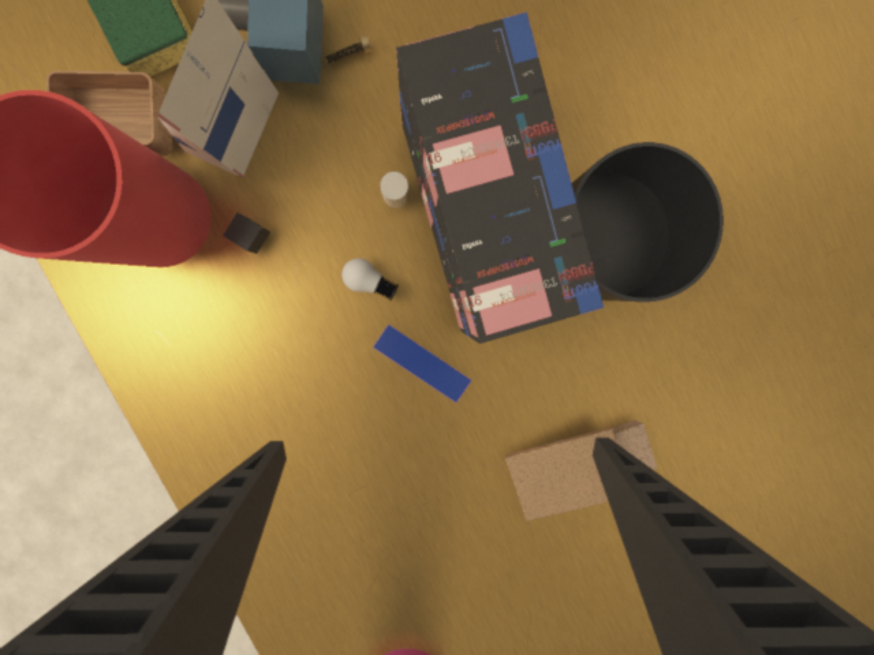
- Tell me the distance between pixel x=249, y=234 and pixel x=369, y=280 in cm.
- 10.8 cm
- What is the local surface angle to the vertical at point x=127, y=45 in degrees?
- 90°
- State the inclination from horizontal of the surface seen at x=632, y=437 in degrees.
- 1°
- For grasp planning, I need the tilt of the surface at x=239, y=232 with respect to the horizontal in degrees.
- 0°
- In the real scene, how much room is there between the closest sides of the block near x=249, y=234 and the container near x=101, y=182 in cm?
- 2.2 cm
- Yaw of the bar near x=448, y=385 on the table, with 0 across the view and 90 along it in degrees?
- 34°
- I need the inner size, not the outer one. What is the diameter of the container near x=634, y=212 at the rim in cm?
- 11.6 cm
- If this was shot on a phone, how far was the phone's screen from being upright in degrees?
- 86°
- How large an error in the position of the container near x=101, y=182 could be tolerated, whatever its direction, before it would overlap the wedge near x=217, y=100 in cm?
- 1.5 cm
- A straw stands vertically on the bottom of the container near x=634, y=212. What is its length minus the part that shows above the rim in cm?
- 6.6 cm
